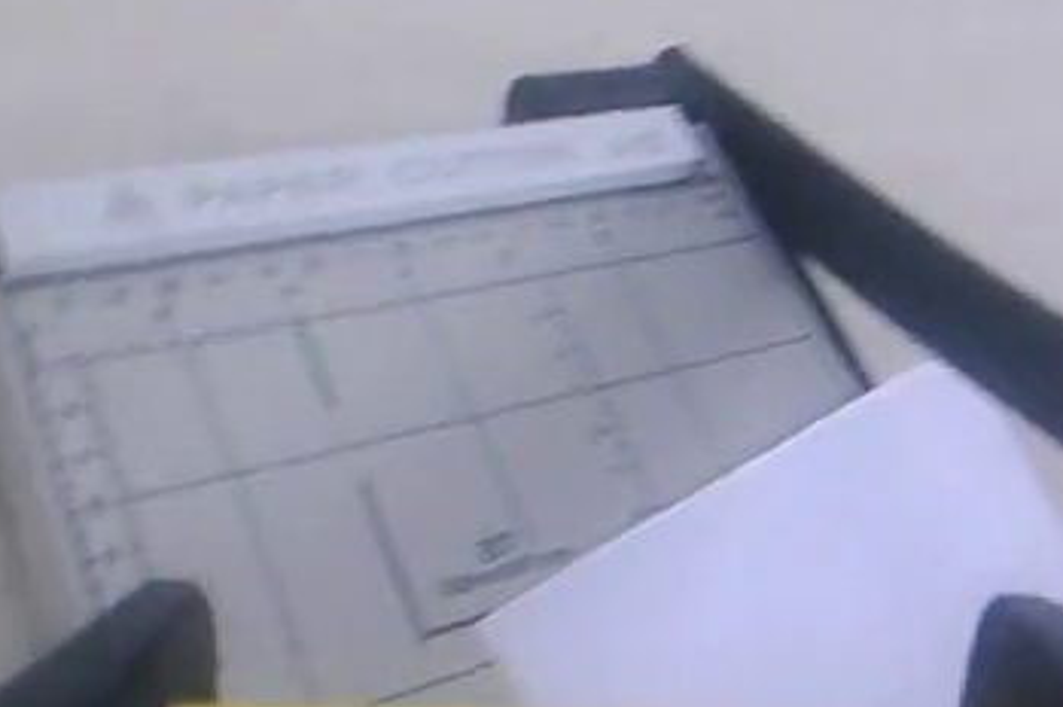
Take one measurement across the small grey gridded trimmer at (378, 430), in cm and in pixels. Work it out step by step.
Actual size ≈ 18.2 cm
Edge pixels: (7, 474), (854, 374)
Apparent size = √((854 - 7)² + (474 - 374)²) = 853 px
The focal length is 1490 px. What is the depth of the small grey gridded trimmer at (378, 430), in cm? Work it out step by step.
Depth = focal length · actual size / apparent size = 1490 · 18.2 / 853 = 31.8 cm
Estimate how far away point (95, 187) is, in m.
0.299
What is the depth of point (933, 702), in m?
0.311
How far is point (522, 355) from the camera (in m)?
0.320
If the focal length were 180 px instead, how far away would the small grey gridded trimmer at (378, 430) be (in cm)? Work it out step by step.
Depth = focal length · actual size / apparent size = 180 · 18.2 / 853 = 3.8 cm
